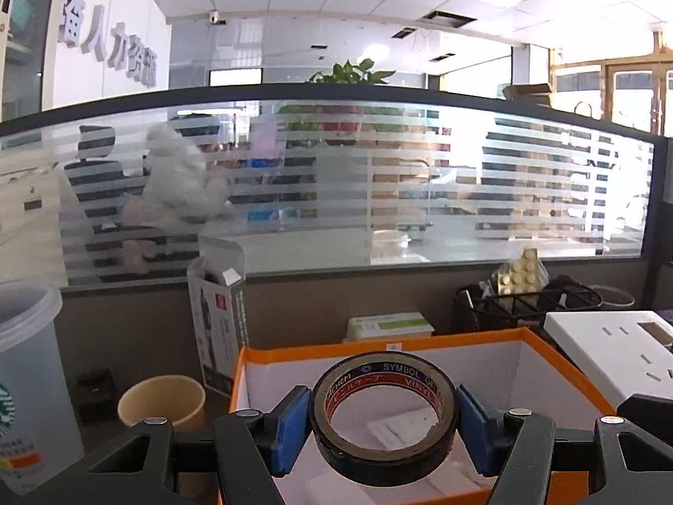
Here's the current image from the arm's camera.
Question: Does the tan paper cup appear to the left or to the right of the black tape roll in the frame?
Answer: Left.

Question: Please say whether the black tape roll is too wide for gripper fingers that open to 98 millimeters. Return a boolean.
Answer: False

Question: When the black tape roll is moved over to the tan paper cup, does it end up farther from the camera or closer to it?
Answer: Farther.

